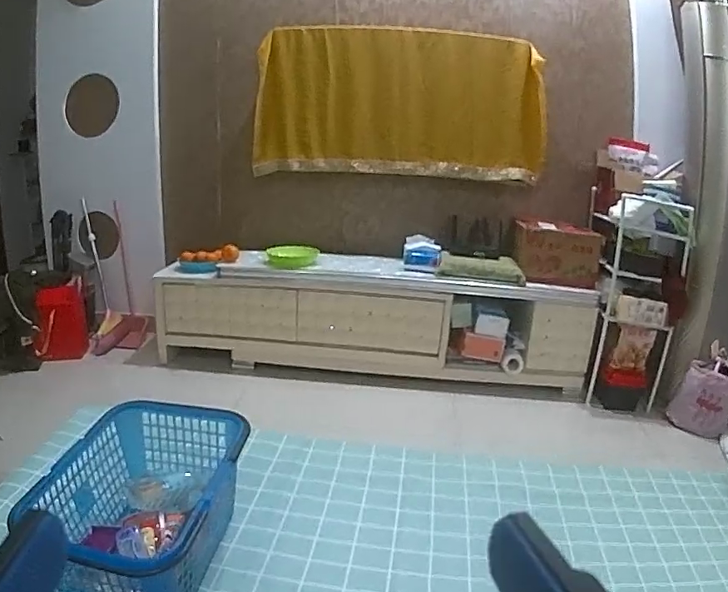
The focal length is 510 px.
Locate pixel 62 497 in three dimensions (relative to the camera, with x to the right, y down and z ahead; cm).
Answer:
(-29.0, 19.2, 40.6)

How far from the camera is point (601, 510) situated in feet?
1.90

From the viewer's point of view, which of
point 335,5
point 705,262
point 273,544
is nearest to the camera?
point 273,544

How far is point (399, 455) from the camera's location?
26.94 inches

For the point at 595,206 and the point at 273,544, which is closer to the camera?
the point at 273,544

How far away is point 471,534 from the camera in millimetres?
535

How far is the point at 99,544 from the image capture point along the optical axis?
412mm

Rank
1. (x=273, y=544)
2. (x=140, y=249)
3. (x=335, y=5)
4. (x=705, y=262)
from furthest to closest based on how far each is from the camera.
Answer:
(x=140, y=249), (x=335, y=5), (x=705, y=262), (x=273, y=544)

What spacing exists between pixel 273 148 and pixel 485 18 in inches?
40.13

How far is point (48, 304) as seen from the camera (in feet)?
5.79

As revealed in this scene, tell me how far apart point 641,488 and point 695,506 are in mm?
95

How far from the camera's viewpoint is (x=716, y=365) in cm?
158.7

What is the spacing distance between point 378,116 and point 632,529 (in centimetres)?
167.0

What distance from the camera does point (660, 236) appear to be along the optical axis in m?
1.64

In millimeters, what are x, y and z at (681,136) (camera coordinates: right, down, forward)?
(1374, -714, 1802)

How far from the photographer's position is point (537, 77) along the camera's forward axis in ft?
5.80

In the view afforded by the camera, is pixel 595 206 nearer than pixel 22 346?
No

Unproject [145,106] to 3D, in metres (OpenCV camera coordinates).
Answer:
(-0.885, -0.837, 1.927)

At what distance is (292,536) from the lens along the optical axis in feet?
1.69

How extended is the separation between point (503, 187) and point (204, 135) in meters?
1.23

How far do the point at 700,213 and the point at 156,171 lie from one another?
7.163ft

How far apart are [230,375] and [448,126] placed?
1.26m
